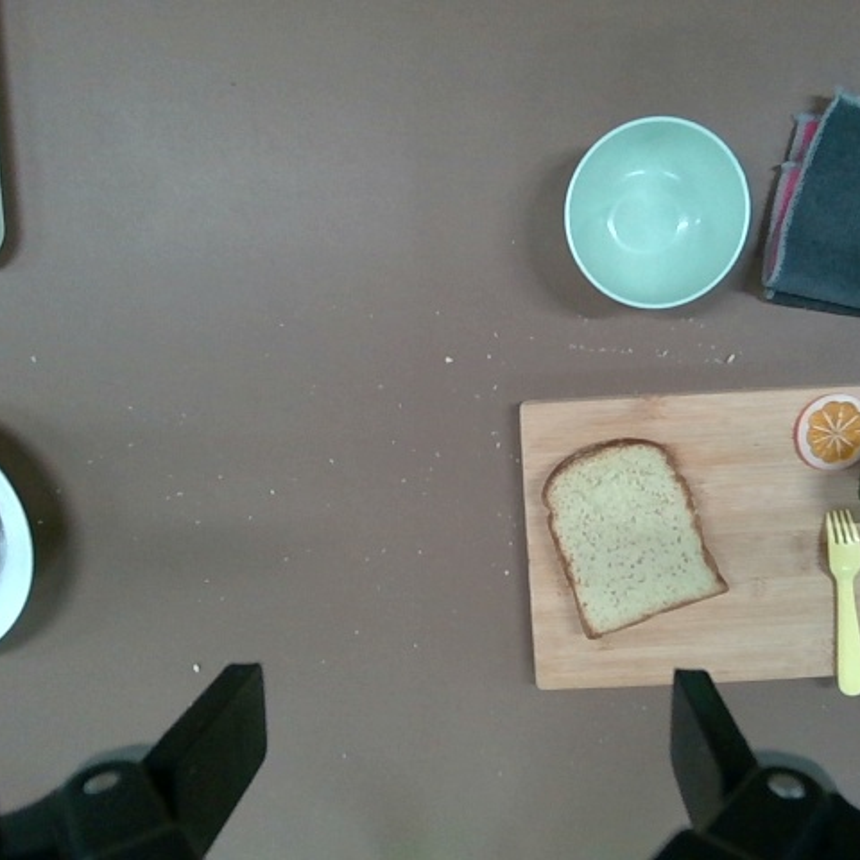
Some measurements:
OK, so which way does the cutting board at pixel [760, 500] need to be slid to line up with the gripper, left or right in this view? left
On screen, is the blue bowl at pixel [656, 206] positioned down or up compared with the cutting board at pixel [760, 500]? up
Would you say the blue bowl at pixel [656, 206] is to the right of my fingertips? yes
